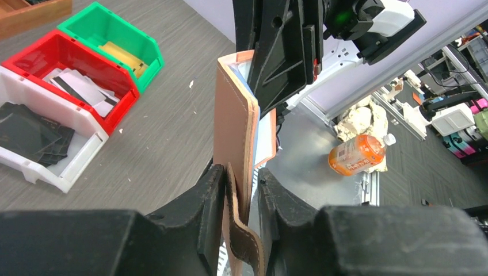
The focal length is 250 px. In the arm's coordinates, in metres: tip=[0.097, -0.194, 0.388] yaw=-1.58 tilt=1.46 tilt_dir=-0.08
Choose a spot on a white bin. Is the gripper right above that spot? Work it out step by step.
White bin: pixel (21, 91)
Going straight down, the gripper lands at: (130, 251)
Gap right in the picture ≈ -0.226 m
Gap up in the picture ≈ 0.212 m
Picture right, in the arm's axes = (cos(yaw), sin(yaw)) = (cos(-1.58), sin(-1.58)) = (-0.009, -1.000)
Picture up, in the arm's axes = (-sin(yaw), cos(yaw)) = (1.000, -0.009)
Move = gap right * picture right + gap up * picture up = -0.226 * (-0.009, -1.000) + 0.212 * (1.000, -0.009) = (0.214, 0.224) m
Goal = tip + move = (0.097, -0.194) + (0.214, 0.224) = (0.311, 0.030) m
Length of the move = sqrt(0.214^2 + 0.224^2) = 0.310 m
Lined up (within 0.02 m)? 0.310 >= 0.02, so no
